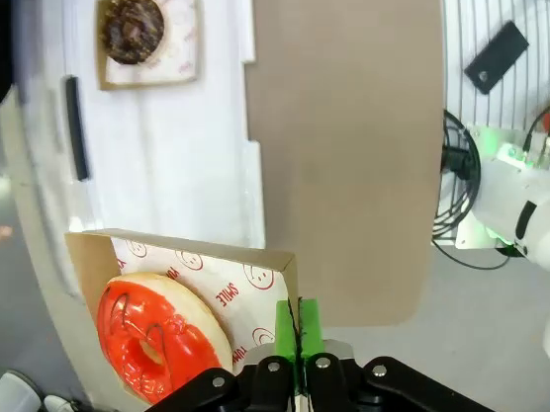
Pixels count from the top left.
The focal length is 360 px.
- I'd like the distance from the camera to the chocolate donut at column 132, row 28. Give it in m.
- 0.390 m.
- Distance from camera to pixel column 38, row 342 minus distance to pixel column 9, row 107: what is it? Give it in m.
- 0.486 m.
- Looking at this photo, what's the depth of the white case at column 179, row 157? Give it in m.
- 0.470 m.
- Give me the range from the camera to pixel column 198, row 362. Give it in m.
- 0.144 m.
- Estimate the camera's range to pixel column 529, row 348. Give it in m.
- 1.405 m.
